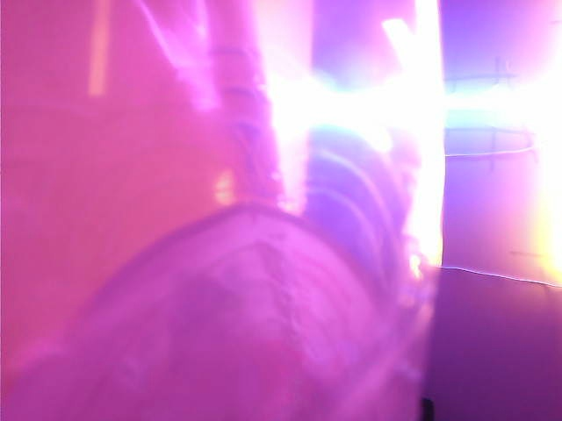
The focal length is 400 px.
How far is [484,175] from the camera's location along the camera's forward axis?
1184 millimetres

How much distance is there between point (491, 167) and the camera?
46.57 inches

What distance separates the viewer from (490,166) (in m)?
1.183
